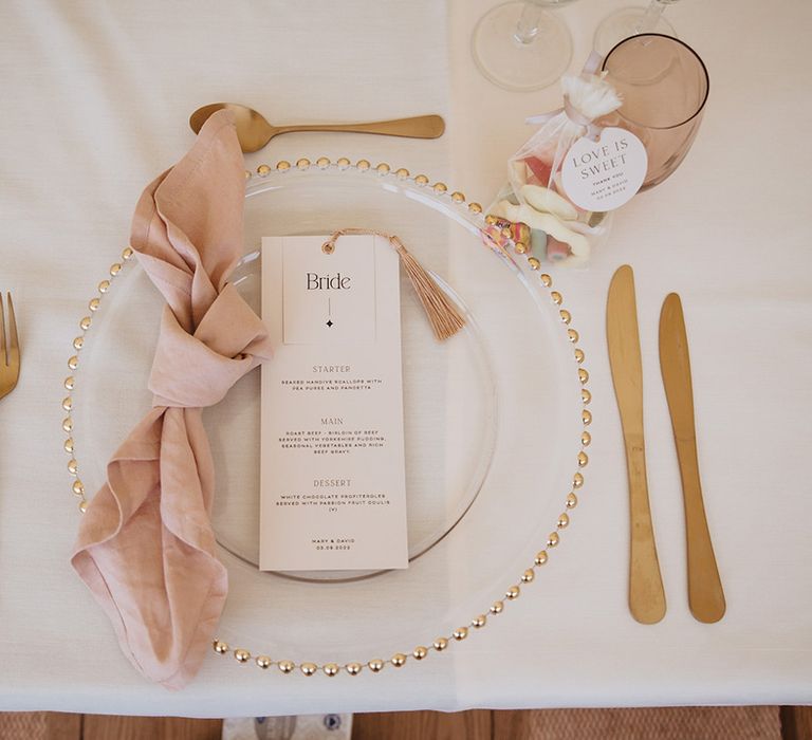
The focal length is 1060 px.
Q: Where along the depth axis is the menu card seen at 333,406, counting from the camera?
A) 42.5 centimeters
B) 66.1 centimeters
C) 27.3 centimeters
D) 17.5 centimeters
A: B) 66.1 centimeters
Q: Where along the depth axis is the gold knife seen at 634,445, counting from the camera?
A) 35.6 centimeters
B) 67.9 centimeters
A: B) 67.9 centimeters
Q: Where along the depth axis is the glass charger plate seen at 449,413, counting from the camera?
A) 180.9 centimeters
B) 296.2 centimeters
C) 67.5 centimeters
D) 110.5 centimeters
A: C) 67.5 centimeters
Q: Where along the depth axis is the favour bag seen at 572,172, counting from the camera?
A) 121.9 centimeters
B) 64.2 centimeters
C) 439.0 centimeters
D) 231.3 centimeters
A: B) 64.2 centimeters
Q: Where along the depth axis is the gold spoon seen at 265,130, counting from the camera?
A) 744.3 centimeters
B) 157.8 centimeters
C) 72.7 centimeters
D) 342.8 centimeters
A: C) 72.7 centimeters
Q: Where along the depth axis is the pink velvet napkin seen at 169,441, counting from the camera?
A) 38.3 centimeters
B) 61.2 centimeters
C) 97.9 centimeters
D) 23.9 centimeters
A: B) 61.2 centimeters
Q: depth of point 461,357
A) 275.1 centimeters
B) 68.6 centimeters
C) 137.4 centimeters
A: B) 68.6 centimeters
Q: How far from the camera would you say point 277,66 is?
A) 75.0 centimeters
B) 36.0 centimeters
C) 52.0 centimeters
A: A) 75.0 centimeters
